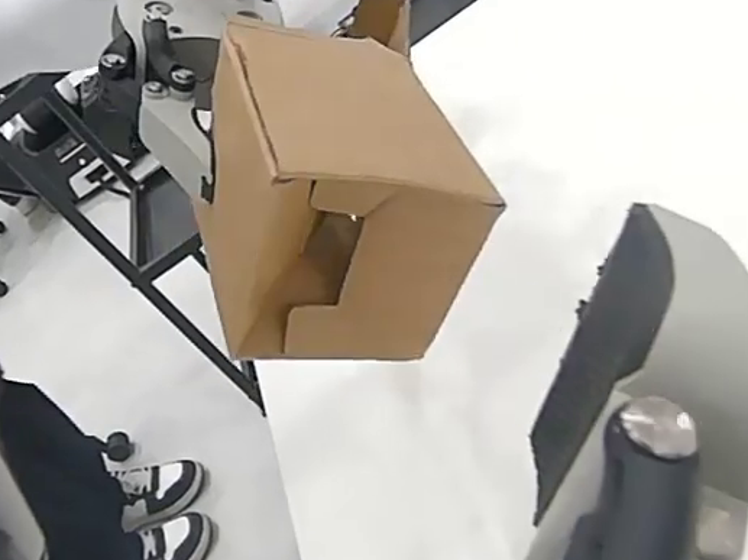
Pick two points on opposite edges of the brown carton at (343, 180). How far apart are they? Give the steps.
True size ≈ 10.9 cm
Edge pixels: (312, 35), (381, 359)
Size in pixels = sqrt((381 - 312)^2 + (359 - 35)^2) = 331 px
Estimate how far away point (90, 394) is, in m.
1.557
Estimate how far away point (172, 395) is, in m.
1.386
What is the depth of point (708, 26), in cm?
45.3
